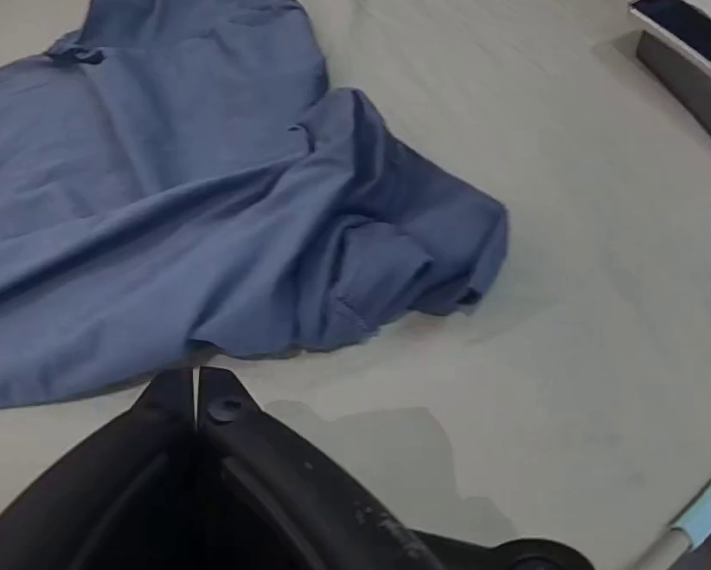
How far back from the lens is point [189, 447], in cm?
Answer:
8.6 centimeters
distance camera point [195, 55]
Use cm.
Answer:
34.5 centimeters
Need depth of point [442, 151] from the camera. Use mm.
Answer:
291 millimeters
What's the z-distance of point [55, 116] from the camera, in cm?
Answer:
33.0 centimeters
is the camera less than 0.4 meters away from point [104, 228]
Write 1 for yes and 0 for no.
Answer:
1
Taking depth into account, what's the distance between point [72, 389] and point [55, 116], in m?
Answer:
0.251 meters
